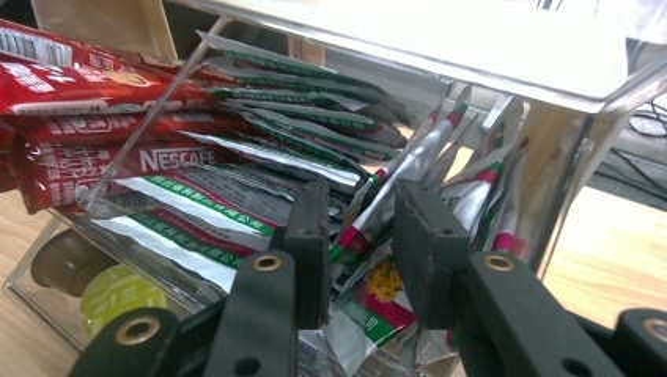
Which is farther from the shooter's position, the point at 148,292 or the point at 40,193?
the point at 148,292

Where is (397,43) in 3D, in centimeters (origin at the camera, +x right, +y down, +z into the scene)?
(2.0, -4.5, 10.6)

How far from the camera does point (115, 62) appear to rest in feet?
0.528

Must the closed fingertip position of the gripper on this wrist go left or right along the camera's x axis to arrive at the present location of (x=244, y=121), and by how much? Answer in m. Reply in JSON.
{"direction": "left", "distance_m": 0.048}

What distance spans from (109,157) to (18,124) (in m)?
0.028

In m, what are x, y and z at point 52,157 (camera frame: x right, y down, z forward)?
(-0.088, -0.009, 0.107)

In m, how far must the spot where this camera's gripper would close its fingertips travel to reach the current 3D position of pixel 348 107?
0.037

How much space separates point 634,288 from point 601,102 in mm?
354

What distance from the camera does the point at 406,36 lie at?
109 millimetres

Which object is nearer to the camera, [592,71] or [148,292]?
[592,71]

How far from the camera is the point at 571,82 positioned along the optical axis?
0.089 m

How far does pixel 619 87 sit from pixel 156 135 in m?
0.147

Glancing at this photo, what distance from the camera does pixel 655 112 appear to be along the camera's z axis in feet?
5.677

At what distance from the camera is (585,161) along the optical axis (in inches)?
3.43

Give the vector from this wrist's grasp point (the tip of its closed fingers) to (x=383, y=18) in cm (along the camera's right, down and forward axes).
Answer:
(0.9, -6.7, 0.8)

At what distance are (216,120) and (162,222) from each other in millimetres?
51

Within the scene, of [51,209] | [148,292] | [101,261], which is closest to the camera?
[51,209]

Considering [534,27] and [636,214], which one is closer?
[534,27]

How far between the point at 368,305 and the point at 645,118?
2.252 metres

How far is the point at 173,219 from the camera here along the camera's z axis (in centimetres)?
12.2

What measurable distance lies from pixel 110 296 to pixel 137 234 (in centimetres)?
13.2

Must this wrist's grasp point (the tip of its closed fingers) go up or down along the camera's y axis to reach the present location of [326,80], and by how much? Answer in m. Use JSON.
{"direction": "up", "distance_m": 0.044}

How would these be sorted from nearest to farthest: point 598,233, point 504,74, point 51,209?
point 504,74 < point 51,209 < point 598,233

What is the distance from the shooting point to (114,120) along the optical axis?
0.377 feet

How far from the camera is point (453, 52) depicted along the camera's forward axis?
0.101m

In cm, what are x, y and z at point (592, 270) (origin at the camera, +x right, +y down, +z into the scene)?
(25.9, 8.3, 33.8)

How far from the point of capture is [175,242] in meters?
0.113
